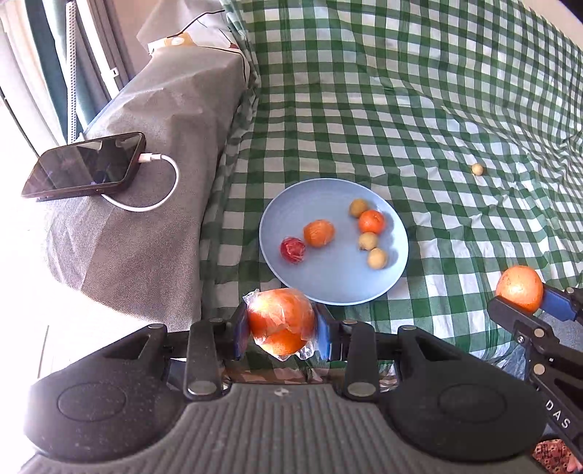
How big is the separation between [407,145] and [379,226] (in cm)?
25.5

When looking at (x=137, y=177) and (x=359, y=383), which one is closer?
(x=359, y=383)

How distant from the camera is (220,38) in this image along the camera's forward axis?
45.4 centimetres

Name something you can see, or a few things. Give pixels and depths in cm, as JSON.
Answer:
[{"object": "green checked cloth", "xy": [437, 109], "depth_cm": 51.1}, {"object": "phone", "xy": [85, 165], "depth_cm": 21.5}, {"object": "grey covered armrest", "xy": [145, 237], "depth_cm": 22.6}, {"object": "wrapped orange fruit", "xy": [319, 233], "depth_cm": 34.0}, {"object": "blue plate", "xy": [328, 284], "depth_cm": 32.9}, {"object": "red wrapped fruit", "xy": [292, 249], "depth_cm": 33.1}]

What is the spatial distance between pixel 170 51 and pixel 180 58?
4.5cm

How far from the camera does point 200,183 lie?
304 millimetres

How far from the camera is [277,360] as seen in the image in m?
0.289

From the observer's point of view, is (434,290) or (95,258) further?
(434,290)

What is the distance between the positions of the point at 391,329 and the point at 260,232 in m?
0.205

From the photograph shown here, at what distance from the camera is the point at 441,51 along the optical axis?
1.566 feet

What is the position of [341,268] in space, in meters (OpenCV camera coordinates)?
(0.075, 0.033, 0.341)

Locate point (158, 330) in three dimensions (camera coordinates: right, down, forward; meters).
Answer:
(-0.046, 0.032, 0.088)

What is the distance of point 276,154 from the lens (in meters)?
0.460

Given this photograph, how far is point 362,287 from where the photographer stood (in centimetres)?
32.4

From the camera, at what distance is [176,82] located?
1.048 ft

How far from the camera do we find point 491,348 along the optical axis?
278 millimetres

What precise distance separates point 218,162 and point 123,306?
0.982 ft

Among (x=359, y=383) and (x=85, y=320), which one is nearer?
(x=359, y=383)
